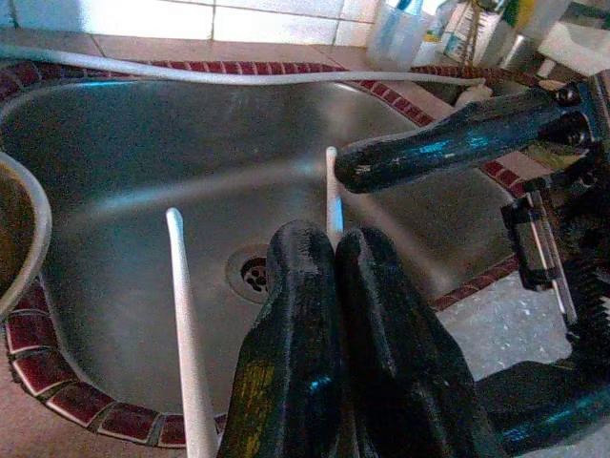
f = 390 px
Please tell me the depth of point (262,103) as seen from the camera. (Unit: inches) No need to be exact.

18

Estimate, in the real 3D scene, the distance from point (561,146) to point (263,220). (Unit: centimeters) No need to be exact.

37

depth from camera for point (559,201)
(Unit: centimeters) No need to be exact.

15

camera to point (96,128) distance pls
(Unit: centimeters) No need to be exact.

35

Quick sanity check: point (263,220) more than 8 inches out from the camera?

Yes

